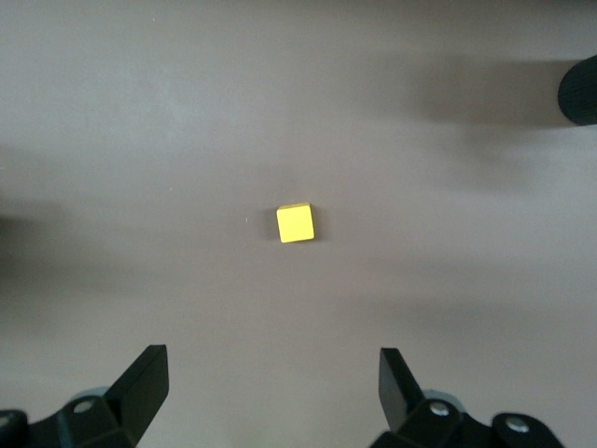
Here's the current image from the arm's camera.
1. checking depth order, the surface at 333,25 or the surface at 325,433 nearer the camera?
The surface at 333,25.
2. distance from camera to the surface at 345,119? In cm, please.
54.7cm.
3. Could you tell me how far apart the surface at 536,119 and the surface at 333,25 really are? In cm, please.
33.5cm.
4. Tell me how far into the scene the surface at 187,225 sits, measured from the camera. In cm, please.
58.1cm.
